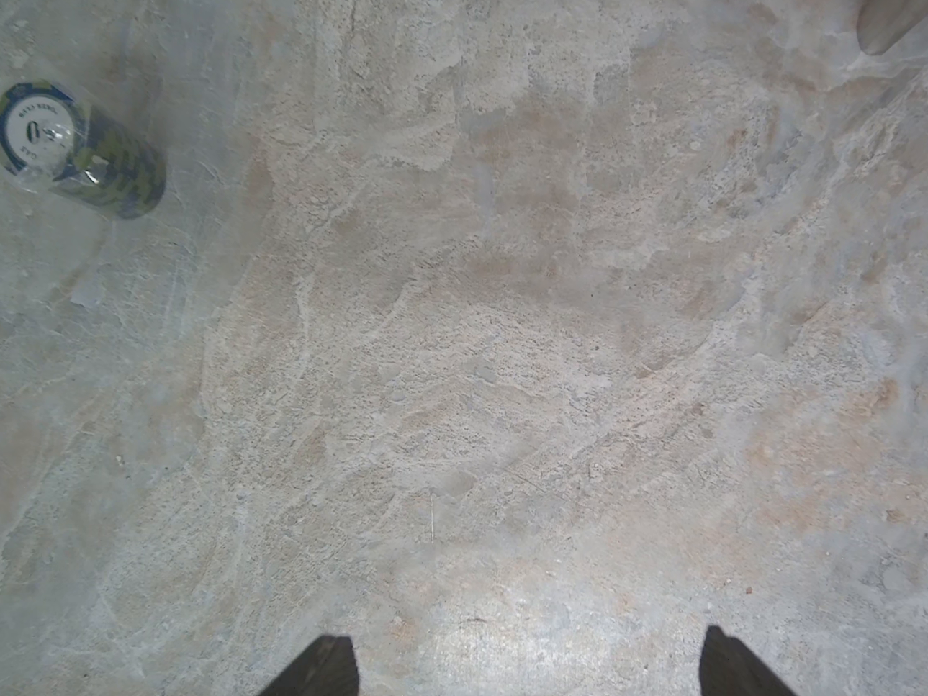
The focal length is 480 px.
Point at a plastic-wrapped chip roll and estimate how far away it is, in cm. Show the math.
Location: (62, 150)
Opposite edges: (66, 195), (92, 105)
Apparent span = sqrt((92 - 66)^2 + (195 - 105)^2) = 94 px
True span: about 3.5 cm
Distance from the camera = focal length * true span / apparent span = 480 * 3.5 / 94 = 17.9 cm
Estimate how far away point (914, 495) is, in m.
0.256
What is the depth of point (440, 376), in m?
0.244
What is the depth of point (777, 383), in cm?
25.2
